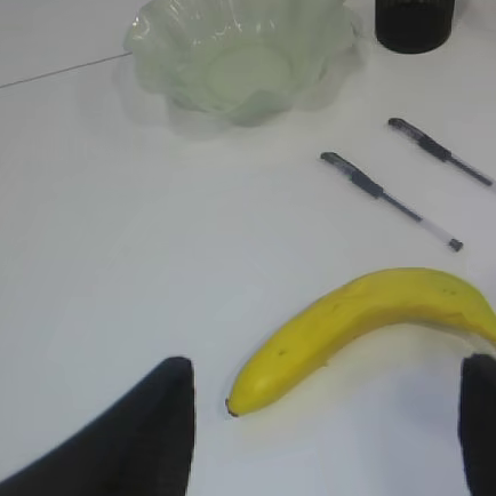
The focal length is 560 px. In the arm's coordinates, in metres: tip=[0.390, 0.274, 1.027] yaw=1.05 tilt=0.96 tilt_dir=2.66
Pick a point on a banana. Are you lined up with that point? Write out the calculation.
Banana: at (361, 305)
Where the gripper would land if lowered vertically: below the image
Offset right in the image ≈ 0.015 m
Offset up in the image ≈ 0.139 m
Image right, in the arm's axes = (cos(yaw), sin(yaw)) = (cos(1.05), sin(1.05)) = (0.498, 0.867)
Image up, in the arm's axes = (-sin(yaw), cos(yaw)) = (-0.867, 0.498)
Move = offset right × image right + offset up × image up = 0.015 × (0.498, 0.867) + 0.139 × (-0.867, 0.498) = (-0.113, 0.082) m
Target = tip + move = (0.390, 0.274) + (-0.113, 0.082) = (0.277, 0.356) m
Distance to move = √((-0.113)² + 0.082²) = 0.140 m
Lined up (within 0.02 m)? 0.140 ≥ 0.02, so no
